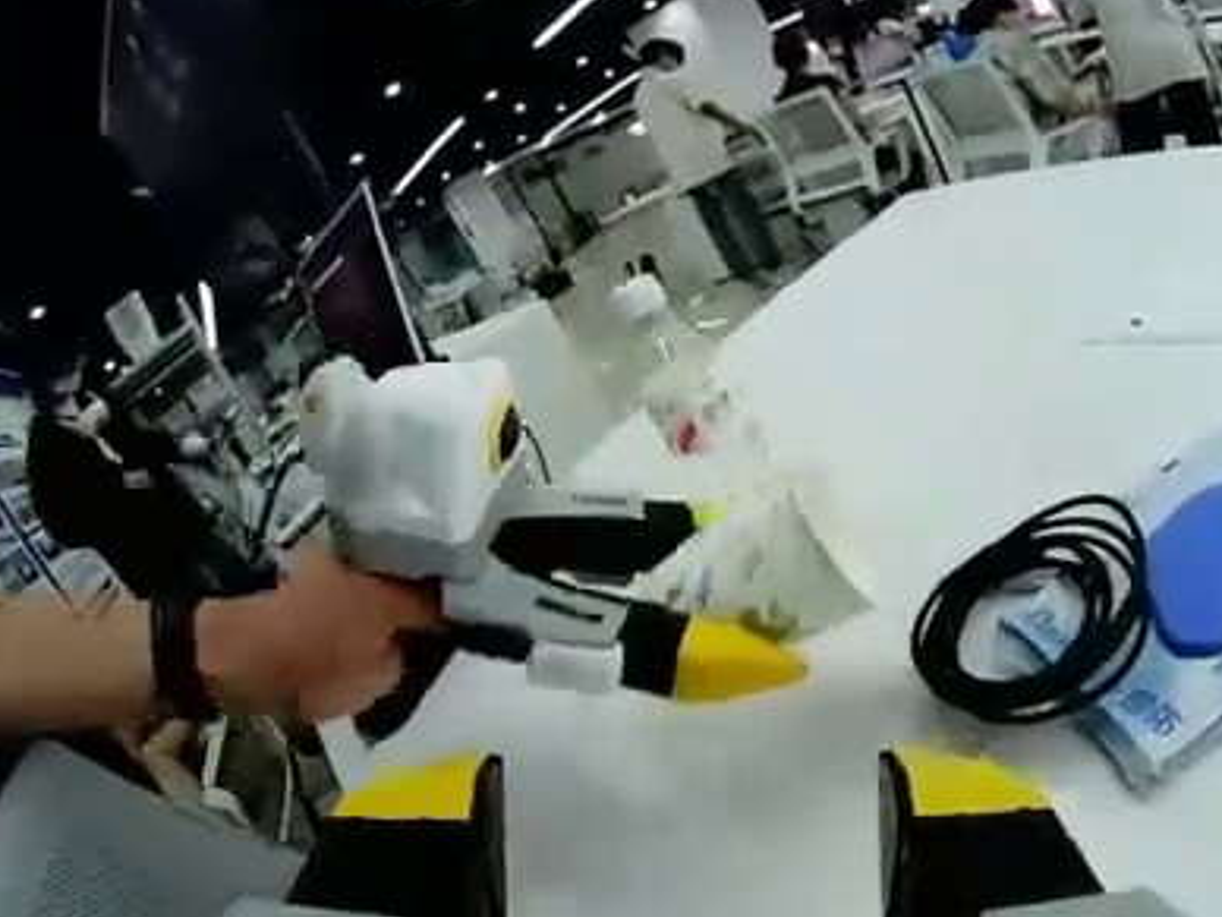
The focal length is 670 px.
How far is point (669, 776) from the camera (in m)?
0.297
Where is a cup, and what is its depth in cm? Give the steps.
Pixel: (779, 568)
Edge pixels: (686, 613), (847, 533)
Span in pixels = √((847 - 686)² + (613 - 533)²) = 180 px
Real span ≈ 6.3 cm
Depth = focal length · real span / span in pixels = 670 · 6.3 / 180 = 23.4 cm
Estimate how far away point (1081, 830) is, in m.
0.179
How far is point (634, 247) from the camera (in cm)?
496.0
